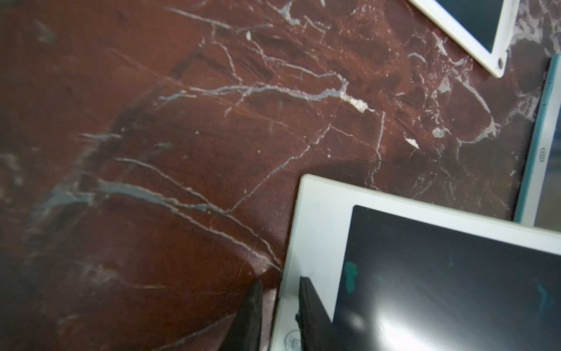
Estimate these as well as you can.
Lining the jaws up with the white tablet near (400, 291) requires a translation of 5.7 centimeters to the right and 0.0 centimeters down.
The white tablet near (400, 291) lies at roughly 9.3 centimeters from the camera.
